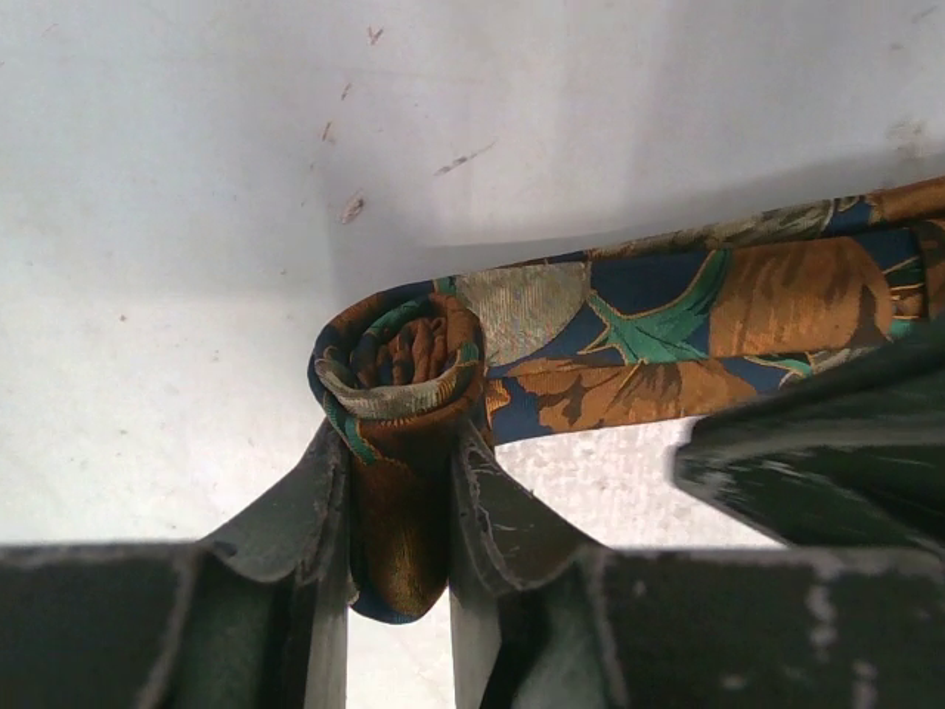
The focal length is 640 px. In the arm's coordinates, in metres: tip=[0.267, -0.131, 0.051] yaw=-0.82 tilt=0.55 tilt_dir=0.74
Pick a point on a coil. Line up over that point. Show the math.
Coil: at (400, 362)
Where the gripper would land: (407, 431)
Error right in the image ~ -0.001 m
Error up in the image ~ 0.018 m
Image right, in the arm's axes = (cos(yaw), sin(yaw)) = (cos(-0.82), sin(-0.82)) = (0.682, -0.731)
Image up, in the arm's axes = (-sin(yaw), cos(yaw)) = (0.731, 0.682)
Move = error right * image right + error up * image up = -0.001 * (0.682, -0.731) + 0.018 * (0.731, 0.682) = (0.012, 0.013) m
New position = tip + move = (0.267, -0.131) + (0.012, 0.013) = (0.279, -0.118) m
Length of the move = sqrt(0.012**2 + 0.013**2) = 0.018 m
Lined up before moving (within 0.02 m)? 0.018 < 0.02, so yes
